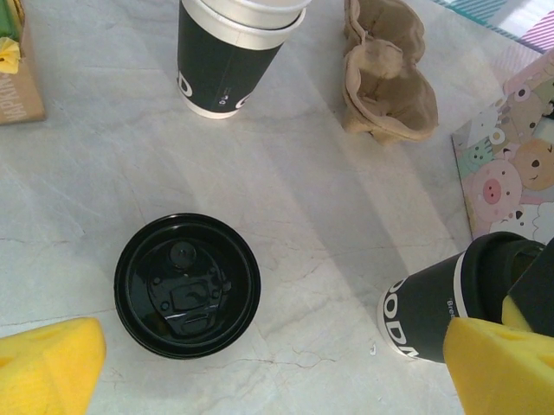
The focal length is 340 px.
For a person standing where the camera is and facing the same way, which hand, left or right, is farther from the loose flat black lid seen at (x=187, y=285)?
right
If this photo were flipped top to bottom, would the loose flat black lid seen at (x=187, y=285) appear to the right or left of the brown pulp cup carrier seen at (x=386, y=78)?
left
If the camera image were mistakenly flipped horizontally, would the brown pulp cup carrier seen at (x=386, y=78) appear to the left or right of the gripper?
left
If the photo were flipped upside down, which of the brown pulp cup carrier seen at (x=386, y=78) or the loose flat black lid seen at (x=187, y=285) would end up nearer the top edge?
the loose flat black lid
Compared with the brown pulp cup carrier seen at (x=386, y=78), does the loose flat black lid seen at (x=187, y=285) have more room between it and the photo's top edge?
yes
